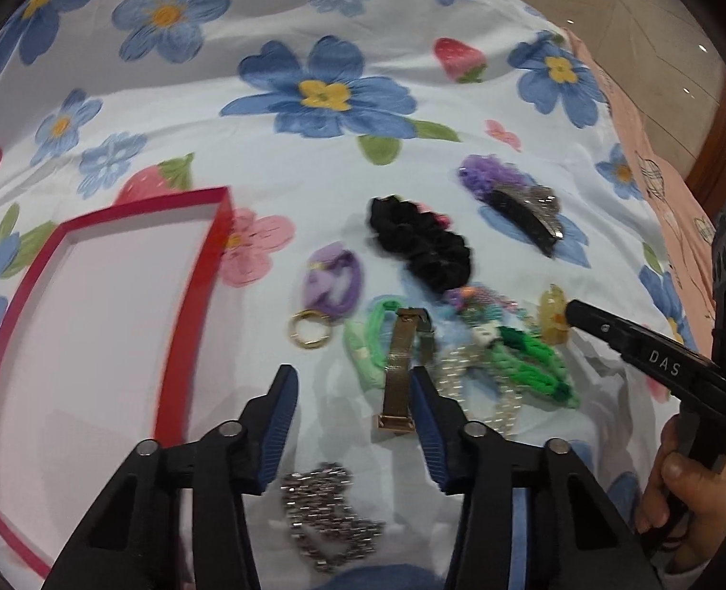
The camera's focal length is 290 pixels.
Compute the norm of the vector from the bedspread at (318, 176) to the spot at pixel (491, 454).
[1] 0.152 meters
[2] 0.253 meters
[2] 0.253 meters
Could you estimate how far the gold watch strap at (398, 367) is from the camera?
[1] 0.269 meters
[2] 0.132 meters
[2] 0.132 meters
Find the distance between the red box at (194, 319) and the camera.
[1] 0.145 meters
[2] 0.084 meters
[1] 0.145 meters
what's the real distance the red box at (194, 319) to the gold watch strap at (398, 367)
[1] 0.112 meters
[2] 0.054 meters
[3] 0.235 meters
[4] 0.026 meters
[1] 0.112 meters
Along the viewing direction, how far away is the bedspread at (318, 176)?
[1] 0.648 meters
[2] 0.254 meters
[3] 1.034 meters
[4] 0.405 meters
[2] 0.254 meters
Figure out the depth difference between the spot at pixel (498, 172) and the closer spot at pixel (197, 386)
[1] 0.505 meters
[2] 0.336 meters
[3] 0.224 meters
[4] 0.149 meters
[4] 0.149 meters
